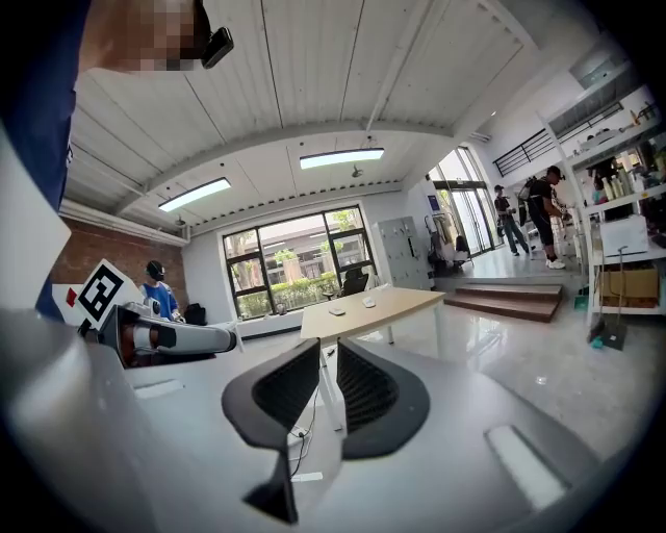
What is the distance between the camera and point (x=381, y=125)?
1.56 metres
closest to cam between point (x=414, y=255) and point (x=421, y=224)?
point (x=414, y=255)
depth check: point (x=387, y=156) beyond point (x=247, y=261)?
no
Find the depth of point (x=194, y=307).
2.59 metres
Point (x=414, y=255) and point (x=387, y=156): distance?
1.98 metres
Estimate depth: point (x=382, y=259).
3.12 metres
